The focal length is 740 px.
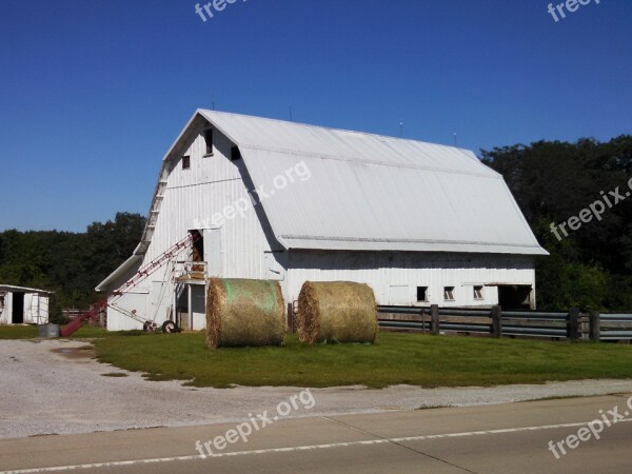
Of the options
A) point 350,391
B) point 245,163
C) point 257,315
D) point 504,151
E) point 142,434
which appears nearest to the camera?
point 142,434

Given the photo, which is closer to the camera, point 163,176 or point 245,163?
point 245,163

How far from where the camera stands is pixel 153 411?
1221cm

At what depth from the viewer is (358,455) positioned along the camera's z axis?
30.2ft

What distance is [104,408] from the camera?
12517mm

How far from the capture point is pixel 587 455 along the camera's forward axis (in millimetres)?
9389

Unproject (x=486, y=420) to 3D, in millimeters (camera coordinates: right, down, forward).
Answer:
(2607, 2823, 11581)

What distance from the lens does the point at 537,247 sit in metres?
41.3

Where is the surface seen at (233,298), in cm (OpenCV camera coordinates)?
(-247, 184, 2209)

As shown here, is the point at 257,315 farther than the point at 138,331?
No

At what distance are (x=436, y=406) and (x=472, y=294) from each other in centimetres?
2517

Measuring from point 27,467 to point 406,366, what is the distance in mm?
11887

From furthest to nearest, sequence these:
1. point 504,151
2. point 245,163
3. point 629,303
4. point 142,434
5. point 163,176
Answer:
point 504,151
point 629,303
point 163,176
point 245,163
point 142,434

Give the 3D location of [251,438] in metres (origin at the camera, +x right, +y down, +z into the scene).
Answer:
(-0.89, 2.76, 10.15)

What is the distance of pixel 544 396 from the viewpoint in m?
14.1

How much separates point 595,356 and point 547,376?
4.56m

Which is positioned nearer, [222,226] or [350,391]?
[350,391]

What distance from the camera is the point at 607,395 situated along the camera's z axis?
14.2 metres

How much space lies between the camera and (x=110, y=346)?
2504 cm

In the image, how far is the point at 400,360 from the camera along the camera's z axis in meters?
20.0

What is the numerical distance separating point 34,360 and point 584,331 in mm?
17264

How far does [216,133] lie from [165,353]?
48.8ft

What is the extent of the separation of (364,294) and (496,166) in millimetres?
49776
